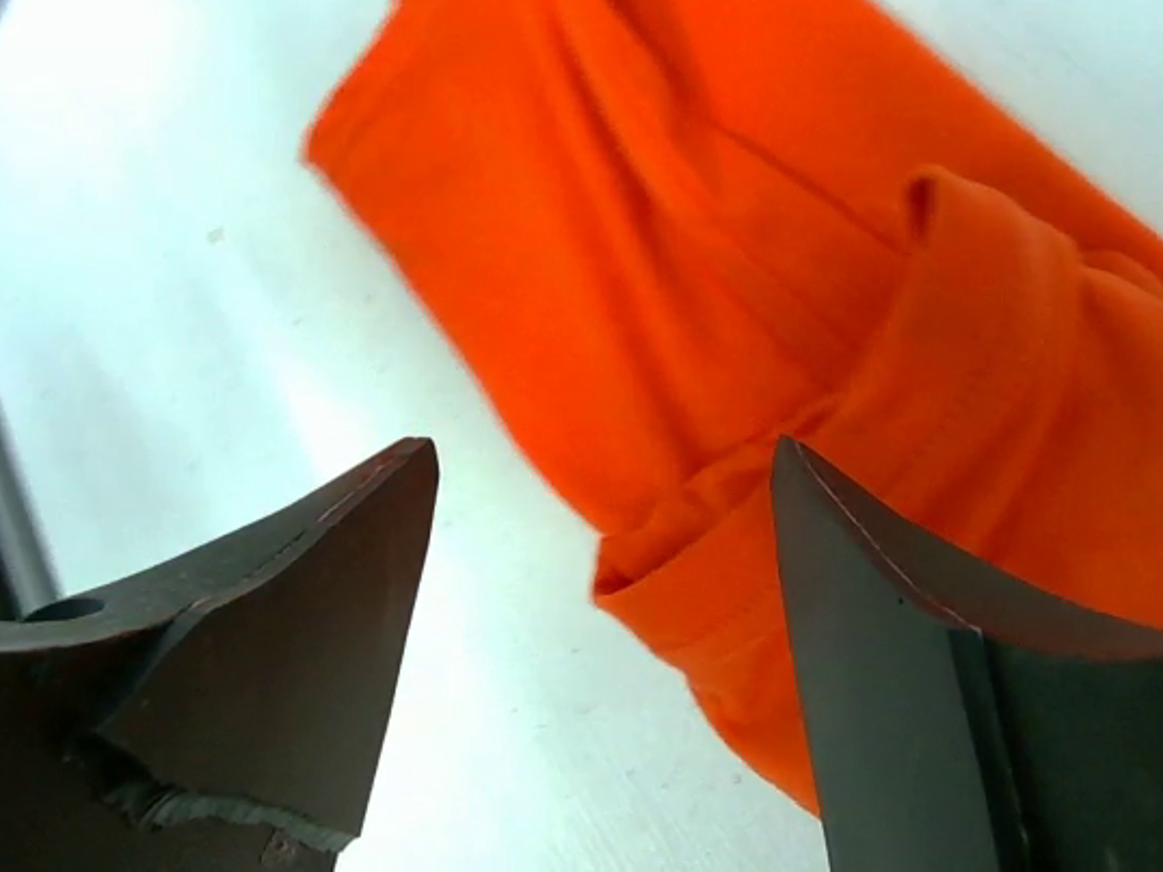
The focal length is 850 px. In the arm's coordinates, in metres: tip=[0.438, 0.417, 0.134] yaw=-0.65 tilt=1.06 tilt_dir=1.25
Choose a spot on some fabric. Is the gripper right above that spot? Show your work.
Fabric: at (707, 217)
Spot straight below the gripper: (801, 453)
Error right in the image: about -0.020 m
Error up in the image: about 0.065 m
Image right, in the arm's axes = (cos(yaw), sin(yaw)) = (cos(-0.65), sin(-0.65)) = (0.796, -0.605)
Image up, in the arm's axes = (-sin(yaw), cos(yaw)) = (0.605, 0.796)
Move = error right * image right + error up * image up = -0.020 * (0.796, -0.605) + 0.065 * (0.605, 0.796) = (0.023, 0.064) m
Target = tip + move = (0.438, 0.417) + (0.023, 0.064) = (0.461, 0.481) m
Distance to move = sqrt(0.023^2 + 0.064^2) = 0.068 m
Lined up (within 0.02 m)? 0.068 >= 0.02, so no
